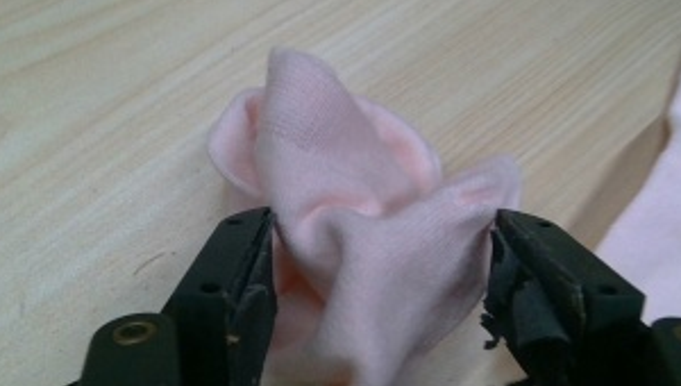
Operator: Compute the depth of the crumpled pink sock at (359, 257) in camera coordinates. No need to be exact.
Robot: 84 millimeters
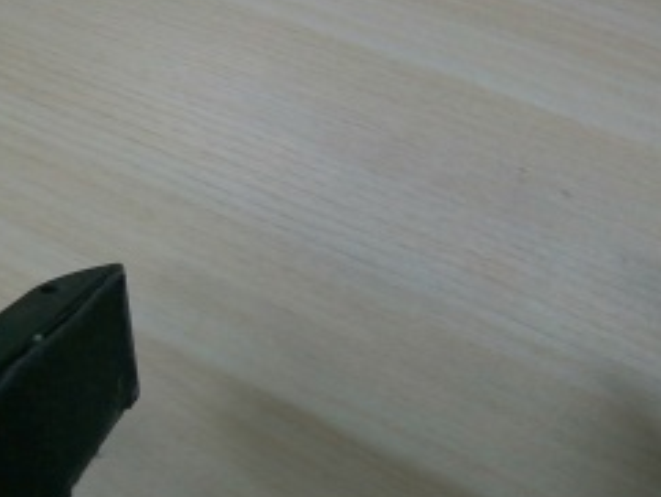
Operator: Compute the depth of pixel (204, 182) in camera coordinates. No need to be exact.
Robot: 136 millimeters
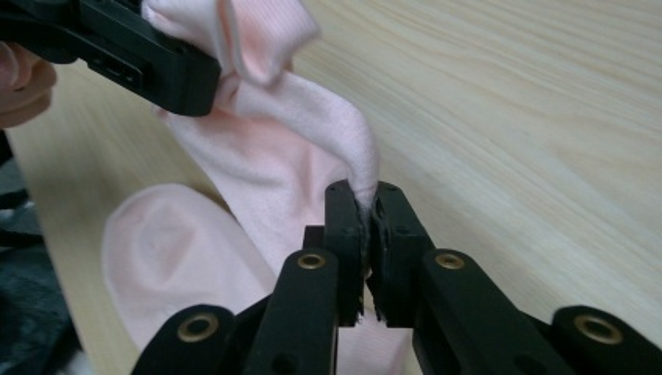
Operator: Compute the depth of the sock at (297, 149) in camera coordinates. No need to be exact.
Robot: 123 millimeters
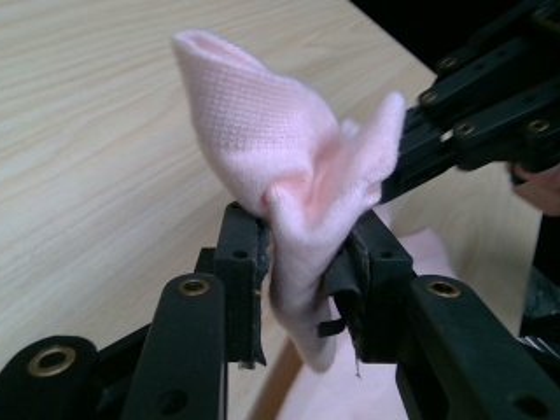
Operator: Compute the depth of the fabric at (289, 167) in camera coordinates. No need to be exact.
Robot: 94 millimeters
